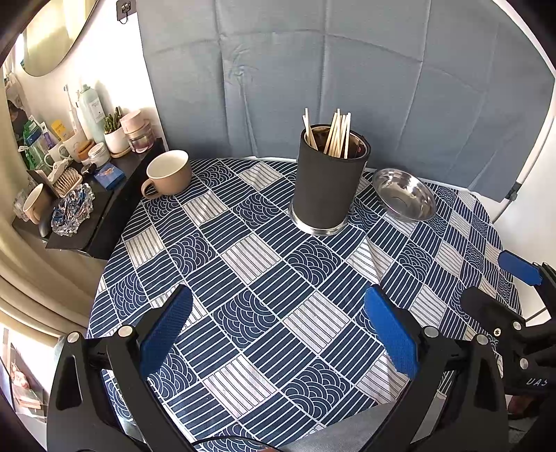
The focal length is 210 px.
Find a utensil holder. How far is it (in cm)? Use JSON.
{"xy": [327, 181], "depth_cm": 29.5}
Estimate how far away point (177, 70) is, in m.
0.329
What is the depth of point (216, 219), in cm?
40.0
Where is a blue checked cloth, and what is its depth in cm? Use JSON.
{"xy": [277, 353], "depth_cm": 25.8}
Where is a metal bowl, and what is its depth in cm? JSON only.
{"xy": [408, 200], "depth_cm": 44.2}
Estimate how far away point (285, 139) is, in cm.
46.5
